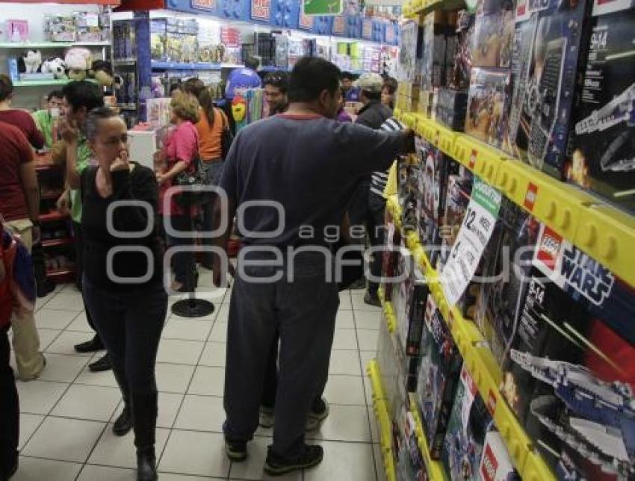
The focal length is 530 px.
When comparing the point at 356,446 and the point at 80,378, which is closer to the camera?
the point at 356,446

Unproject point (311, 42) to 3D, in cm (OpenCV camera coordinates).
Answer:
(-10, -338, 914)

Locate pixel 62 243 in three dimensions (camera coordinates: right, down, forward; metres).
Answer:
(-2.33, 0.03, 4.86)

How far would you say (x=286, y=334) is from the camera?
2.36m

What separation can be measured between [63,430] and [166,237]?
86.7 inches

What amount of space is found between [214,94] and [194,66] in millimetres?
465

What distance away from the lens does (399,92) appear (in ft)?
8.39

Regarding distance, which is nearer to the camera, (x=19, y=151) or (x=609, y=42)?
(x=609, y=42)

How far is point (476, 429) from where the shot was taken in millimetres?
1241

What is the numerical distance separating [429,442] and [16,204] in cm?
297

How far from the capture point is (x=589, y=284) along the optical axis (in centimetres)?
76

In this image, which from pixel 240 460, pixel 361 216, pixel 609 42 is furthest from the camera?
pixel 361 216

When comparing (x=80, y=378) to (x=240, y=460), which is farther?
(x=80, y=378)

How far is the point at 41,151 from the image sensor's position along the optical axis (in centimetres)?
481

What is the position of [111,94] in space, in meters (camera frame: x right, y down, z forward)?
(-2.25, -1.60, 5.83)

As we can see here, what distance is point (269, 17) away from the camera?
8016 millimetres

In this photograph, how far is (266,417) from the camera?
9.93ft

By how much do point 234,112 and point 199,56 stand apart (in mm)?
914

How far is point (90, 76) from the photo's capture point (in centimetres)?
575

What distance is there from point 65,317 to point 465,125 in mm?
3787

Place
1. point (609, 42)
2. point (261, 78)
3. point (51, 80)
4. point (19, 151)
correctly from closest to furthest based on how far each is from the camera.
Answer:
point (609, 42)
point (19, 151)
point (51, 80)
point (261, 78)

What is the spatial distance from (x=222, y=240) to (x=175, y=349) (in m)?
1.62

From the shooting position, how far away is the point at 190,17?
6.83 meters
